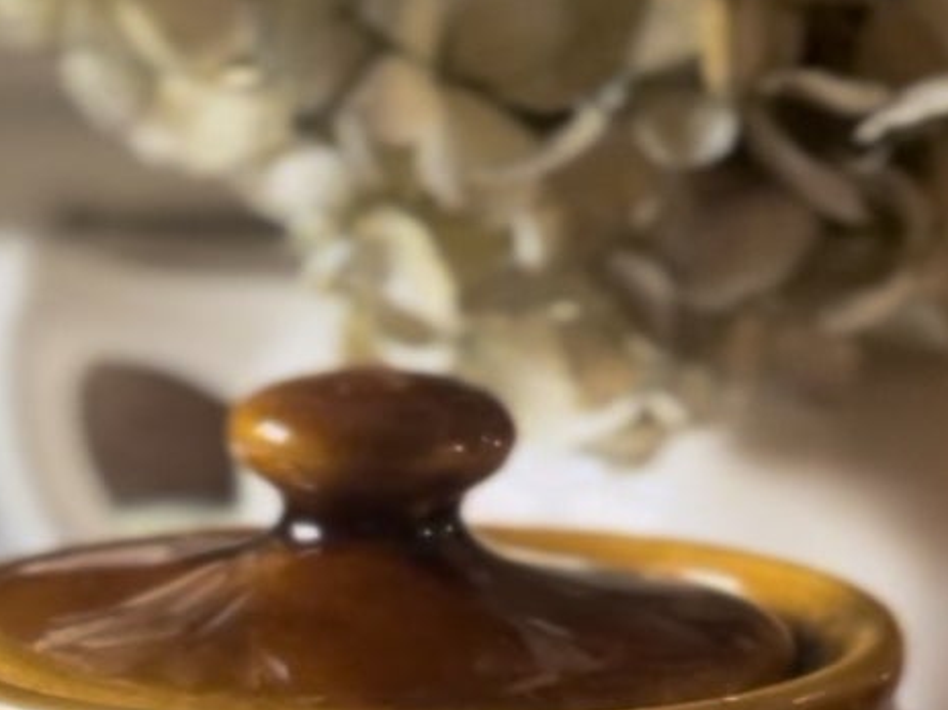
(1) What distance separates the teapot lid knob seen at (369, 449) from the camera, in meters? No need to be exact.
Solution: Depth: 0.54 m.
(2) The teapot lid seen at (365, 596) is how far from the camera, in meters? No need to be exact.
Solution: Roughly 0.54 m from the viewpoint.
